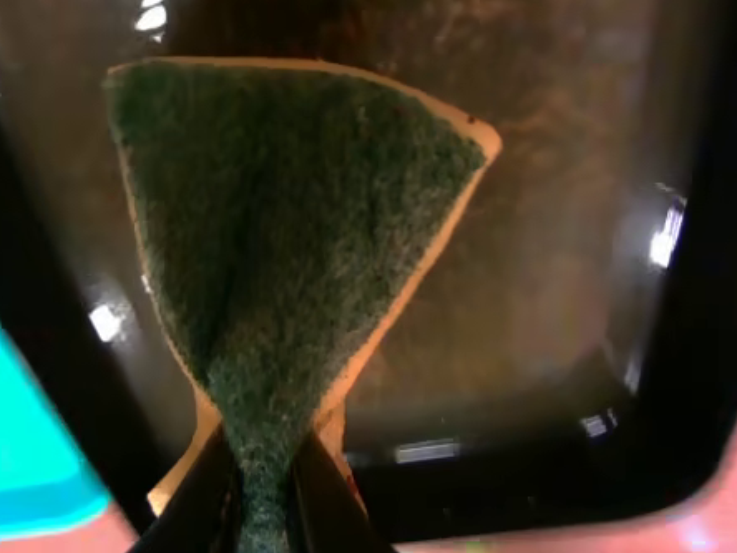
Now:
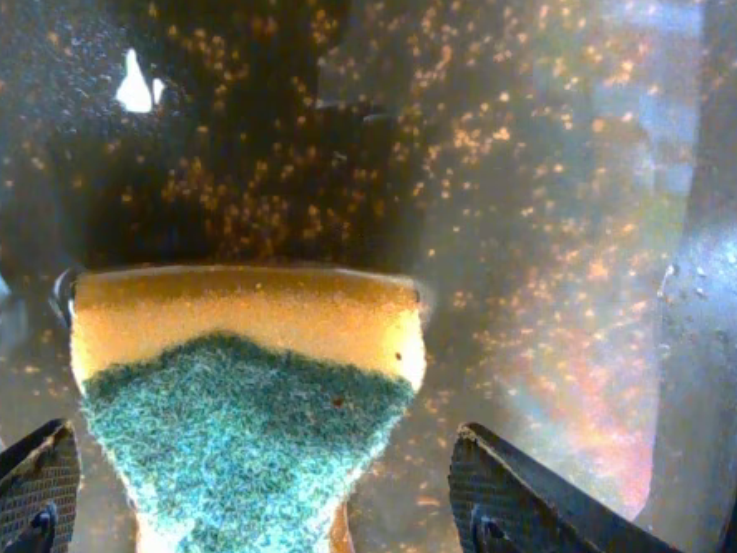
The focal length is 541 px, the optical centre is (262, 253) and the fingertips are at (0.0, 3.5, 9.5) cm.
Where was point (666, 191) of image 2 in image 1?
[624, 60]
